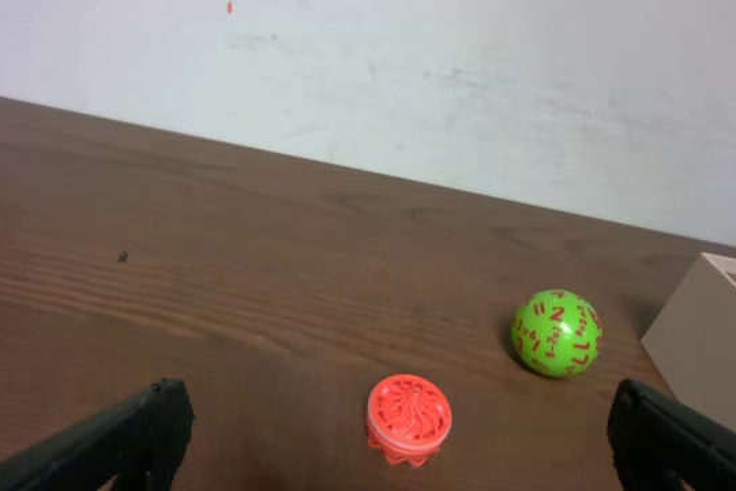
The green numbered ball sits 25.2 cm from the gripper's fingertips.
